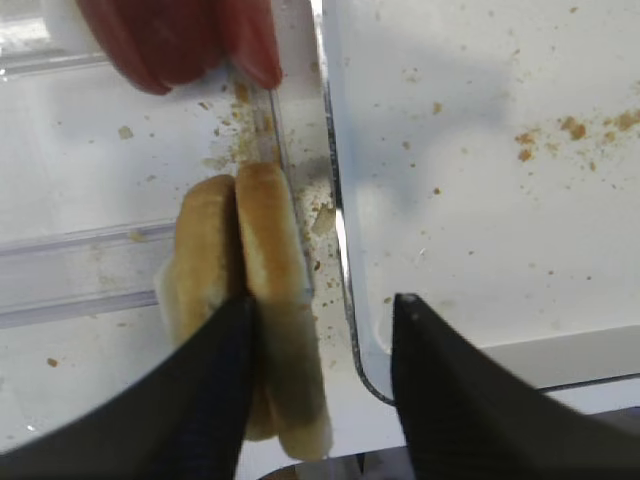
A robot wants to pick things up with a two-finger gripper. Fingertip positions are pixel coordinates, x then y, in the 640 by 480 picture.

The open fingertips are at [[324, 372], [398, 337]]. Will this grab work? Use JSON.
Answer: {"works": true}

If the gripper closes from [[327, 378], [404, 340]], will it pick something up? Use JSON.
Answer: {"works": true}

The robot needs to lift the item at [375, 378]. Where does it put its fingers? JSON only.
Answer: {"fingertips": [[325, 355], [382, 333]]}

